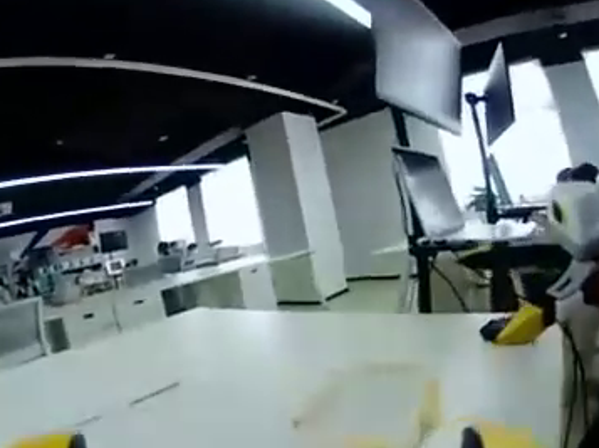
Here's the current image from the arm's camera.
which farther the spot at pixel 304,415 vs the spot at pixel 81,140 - the spot at pixel 81,140
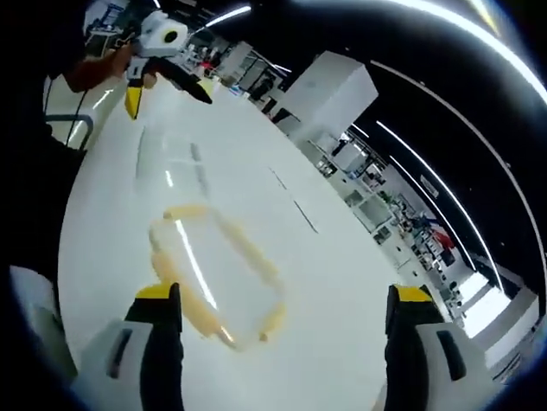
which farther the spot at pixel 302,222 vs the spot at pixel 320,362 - the spot at pixel 302,222
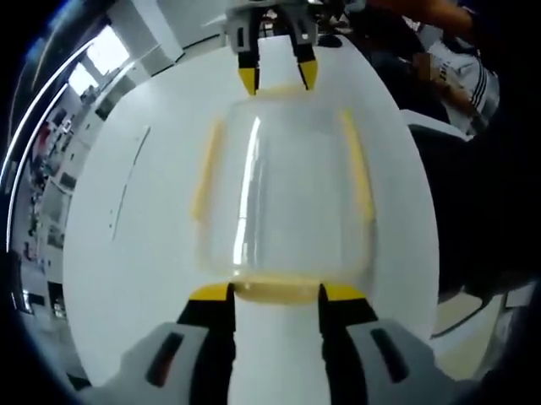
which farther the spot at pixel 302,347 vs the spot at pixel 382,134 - the spot at pixel 382,134
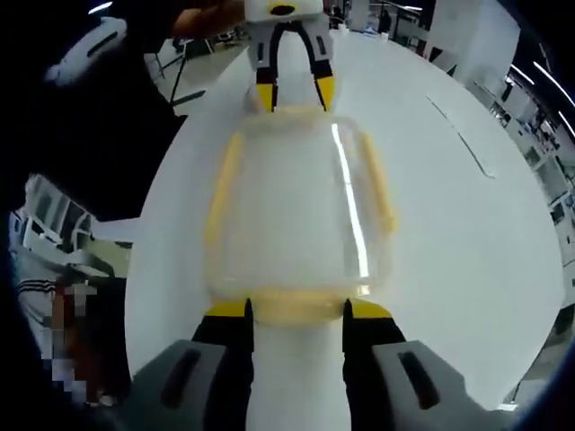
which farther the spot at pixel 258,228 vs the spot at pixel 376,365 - the spot at pixel 258,228
